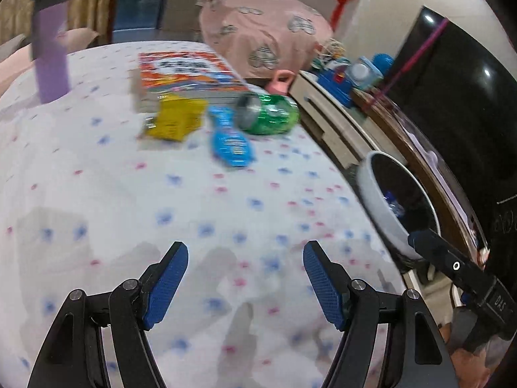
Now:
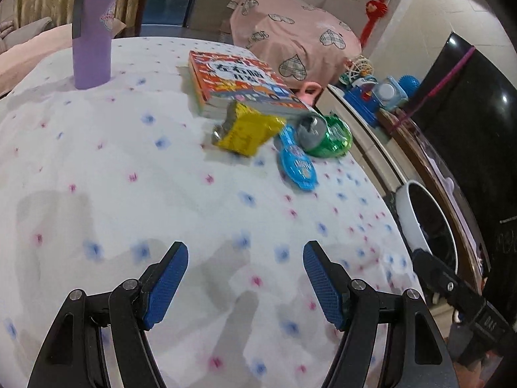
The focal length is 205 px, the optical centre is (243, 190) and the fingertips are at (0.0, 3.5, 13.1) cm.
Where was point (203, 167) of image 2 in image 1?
[137, 156]
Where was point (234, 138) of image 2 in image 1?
[160, 125]
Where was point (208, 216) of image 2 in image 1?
[135, 198]
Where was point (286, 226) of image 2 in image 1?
[212, 203]
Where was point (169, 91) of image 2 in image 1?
[118, 93]
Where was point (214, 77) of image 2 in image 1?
[156, 74]
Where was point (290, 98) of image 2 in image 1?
[231, 83]
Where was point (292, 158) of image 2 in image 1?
[224, 138]
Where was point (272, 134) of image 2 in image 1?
[200, 117]
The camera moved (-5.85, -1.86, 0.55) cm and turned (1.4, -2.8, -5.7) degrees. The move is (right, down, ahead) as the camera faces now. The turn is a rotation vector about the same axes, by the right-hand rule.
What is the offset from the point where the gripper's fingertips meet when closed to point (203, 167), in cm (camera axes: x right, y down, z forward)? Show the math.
In image 1: (137, 156)
Lens distortion: too large to triangulate
Depth ~ 18.8 cm
Right of the camera = (x - centre x) * depth / focal length = (203 - 243) * 18.8 / 205 = -3.7 cm
Down from the camera = (y - centre y) * depth / focal length = (167 - 190) * 18.8 / 205 = -2.1 cm
Offset = (right, down, depth) - fingertips = (-3.7, -2.1, 18.8) - (0.0, 3.5, 13.1) = (-3.7, -5.6, 5.7) cm
Between the fingers? no
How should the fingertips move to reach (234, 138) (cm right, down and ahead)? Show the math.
In image 1: (160, 125)
Lens distortion: too large to triangulate
Depth ~ 18.9 cm
Right of the camera = (x - centre x) * depth / focal length = (234 - 243) * 18.9 / 205 = -0.8 cm
Down from the camera = (y - centre y) * depth / focal length = (138 - 190) * 18.9 / 205 = -4.8 cm
Offset = (right, down, depth) - fingertips = (-0.8, -4.8, 18.9) - (0.0, 3.5, 13.1) = (-0.8, -8.3, 5.8) cm
Between the fingers? no
